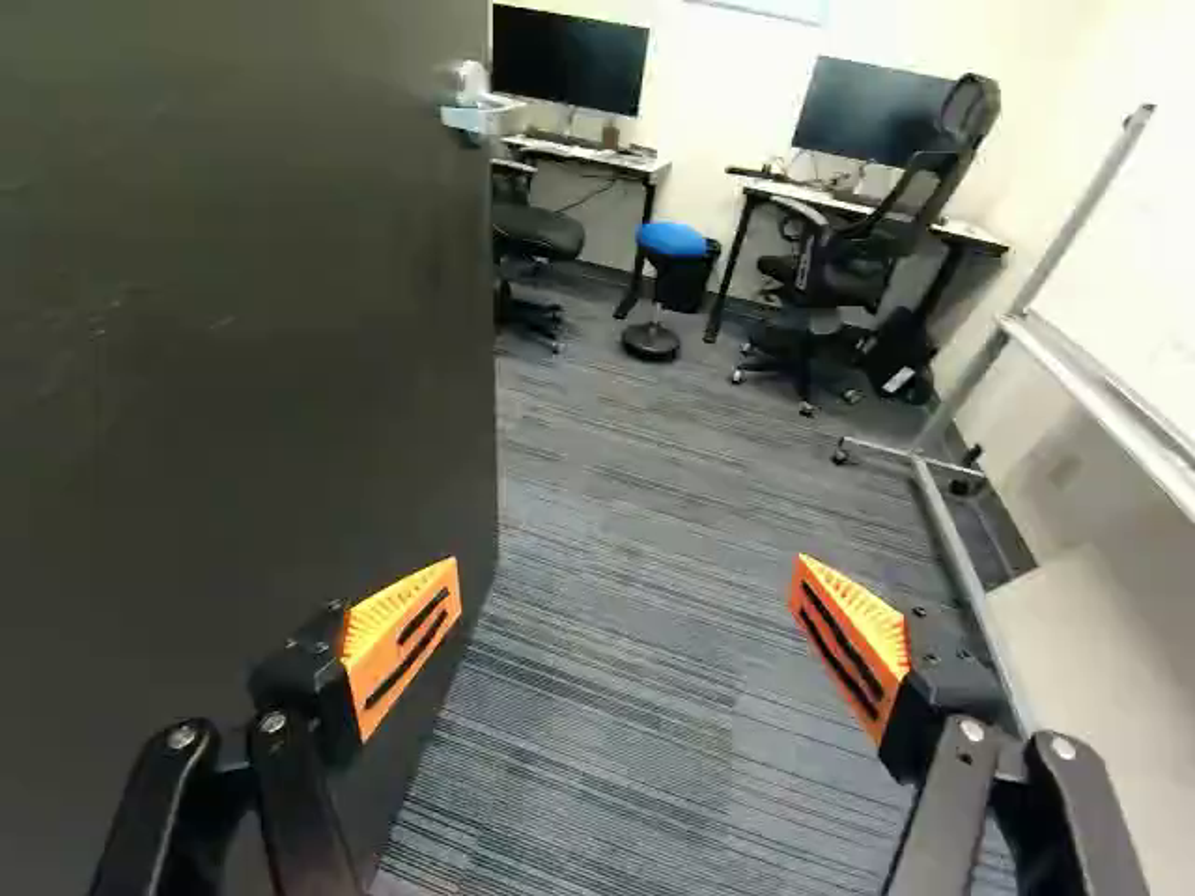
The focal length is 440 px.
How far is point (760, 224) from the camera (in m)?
2.581
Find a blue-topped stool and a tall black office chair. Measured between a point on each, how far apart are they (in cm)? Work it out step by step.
Blue-topped stool: pixel (673, 239), depth ≈ 187.0 cm
Tall black office chair: pixel (915, 187), depth ≈ 158.2 cm
Offset across the image ≈ 84.3 cm
Depth offset = 187.0 - 158.2 = 28.8 cm
Straight-line distance = sqrt(offset across the image^2 + depth offset^2) = sqrt(84.3^2 + 28.8^2) = 89.1 cm
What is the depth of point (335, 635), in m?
0.131
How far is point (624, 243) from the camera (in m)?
2.864
